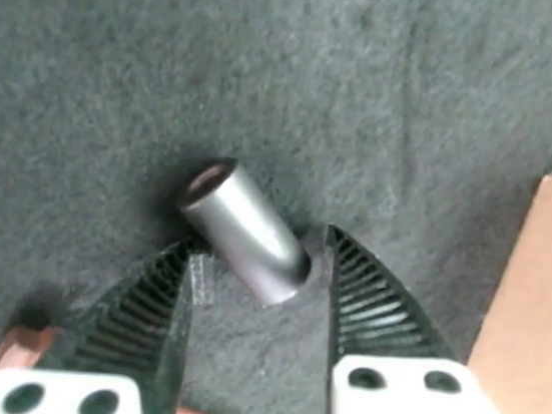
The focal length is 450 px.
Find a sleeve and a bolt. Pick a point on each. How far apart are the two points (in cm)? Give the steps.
Sleeve: pixel (244, 230), depth ≈ 11.4 cm
Bolt: pixel (21, 344), depth ≈ 11.9 cm
Offset in the image plane ≈ 6.6 cm
Depth offset = 11.9 − 11.4 = 0.5 cm
Straight-line distance = √(offset in the image plane² + depth offset²) = √(6.6² + 0.5²) = 6.6 cm
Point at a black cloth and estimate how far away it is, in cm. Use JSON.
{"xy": [77, 53], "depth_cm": 11.3}
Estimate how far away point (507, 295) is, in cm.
17.3
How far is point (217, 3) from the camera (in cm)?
11.9
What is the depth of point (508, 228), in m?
0.167
